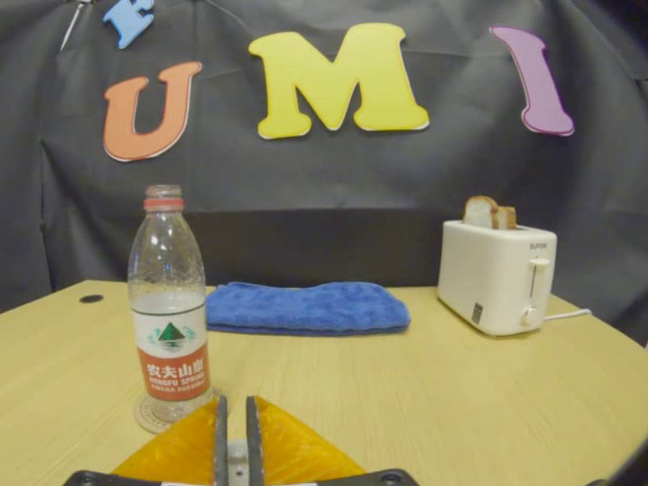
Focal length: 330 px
Prompt: Report the depth value at pixel (485, 355). Use mm.
Response: ~360 millimeters

Prompt: Who is nearer to the camera, pixel (61, 286) or pixel (479, 206)?
Response: Pixel (479, 206)

Prompt: How much distance separates the camera from pixel (230, 230), in mm?
Response: ~668 millimeters

